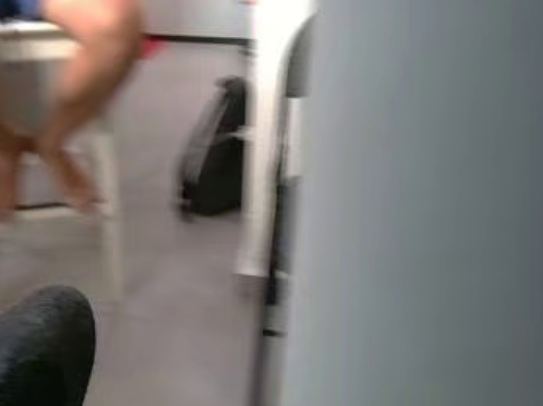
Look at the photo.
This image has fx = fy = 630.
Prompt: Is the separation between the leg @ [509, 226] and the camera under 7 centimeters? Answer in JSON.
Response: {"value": true}

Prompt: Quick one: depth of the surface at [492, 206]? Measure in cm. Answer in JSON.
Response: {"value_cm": 4.4}

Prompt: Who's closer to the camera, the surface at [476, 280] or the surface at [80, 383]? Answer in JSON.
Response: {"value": "surface at [476, 280]"}

